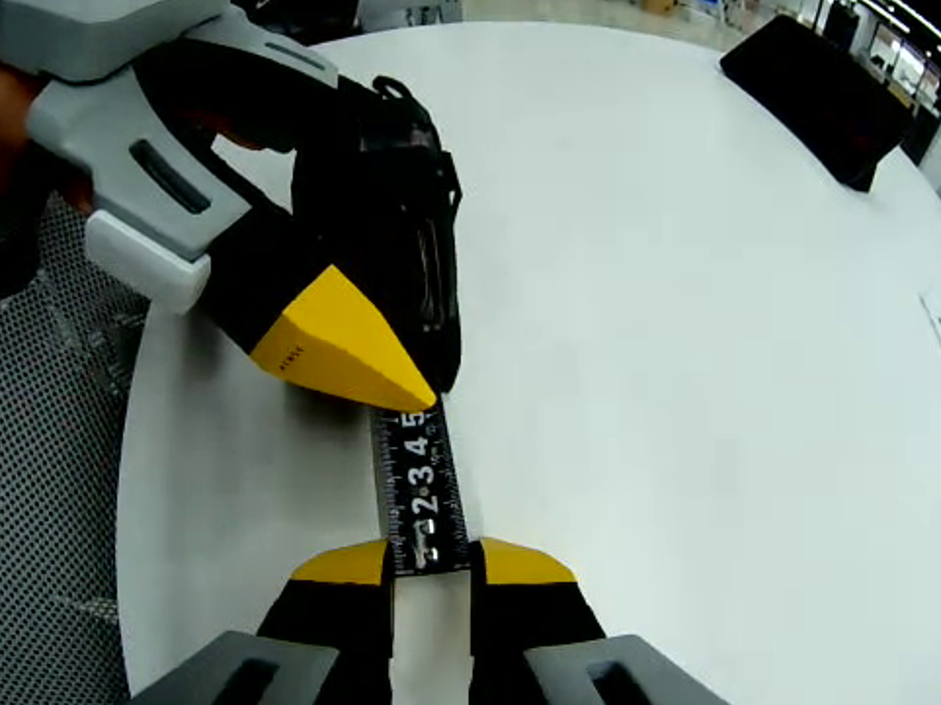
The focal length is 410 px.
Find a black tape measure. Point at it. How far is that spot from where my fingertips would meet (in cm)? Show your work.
Where the fingertips would meet: at (446, 524), depth ≈ 12.5 cm
Black tape measure: at (418, 485), depth ≈ 11.5 cm
Forward = object depth − fingertip depth = 11.5 − 12.5 = -1.0 cm
Right of the fingertips ≈ -0.8 cm
Down from the fingertips ≈ -1.8 cm
Total distance = √(forward² + right² + down²) = √((-1.0)² + (-0.8)² + (-1.8)²) = 2.2 cm
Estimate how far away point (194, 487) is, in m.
0.139
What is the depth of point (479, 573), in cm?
8.9
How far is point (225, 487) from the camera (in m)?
0.139
